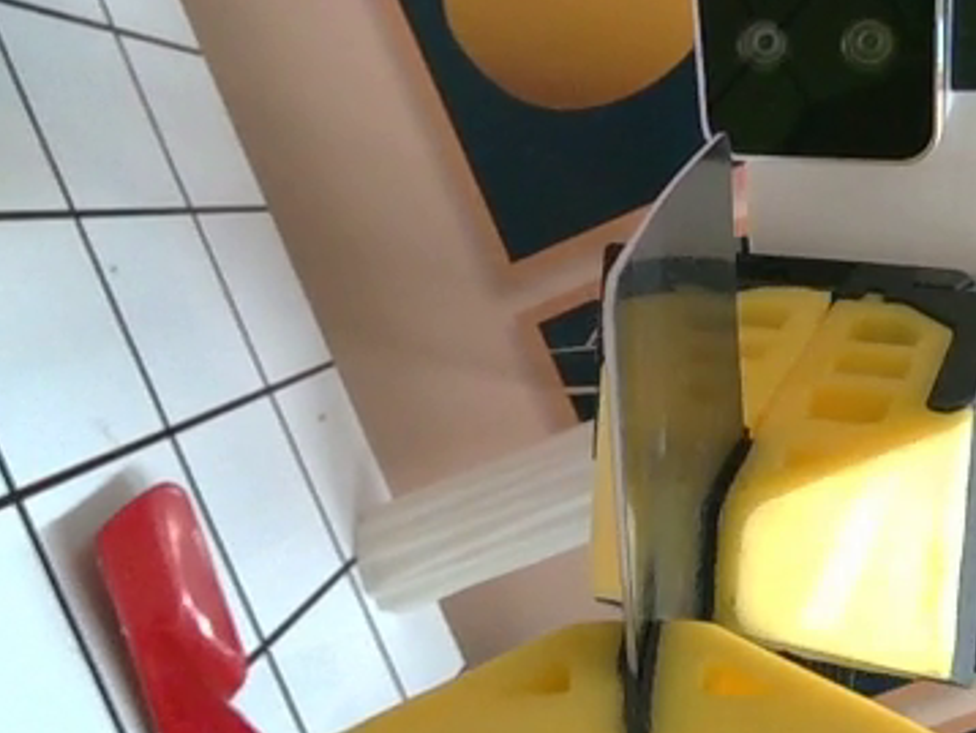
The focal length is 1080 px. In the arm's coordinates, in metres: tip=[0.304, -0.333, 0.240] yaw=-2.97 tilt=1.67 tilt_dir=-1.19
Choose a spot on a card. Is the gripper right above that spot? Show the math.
Card: at (672, 418)
Where the gripper would land: left of the picture
Offset right in the picture: about -0.018 m (measured in the arm's xy plane; from this camera angle, the point appears right of the landing spot)
Offset up in the picture: about 0.009 m
Picture right, in the arm's axes = (cos(yaw), sin(yaw)) = (cos(-2.97), sin(-2.97)) = (-0.985, -0.171)
Picture up, in the arm's axes = (-sin(yaw), cos(yaw)) = (0.171, -0.985)
Move = offset right * picture right + offset up * picture up = -0.018 * (-0.985, -0.171) + 0.009 * (0.171, -0.985) = (0.019, -0.006) m
Goal = tip + move = (0.304, -0.333) + (0.019, -0.006) = (0.323, -0.339) m
Distance to move = sqrt(0.019^2 + (-0.006)^2) = 0.01992 m
Lined up (within 0.02 m)? 0.01992 < 0.02, so yes
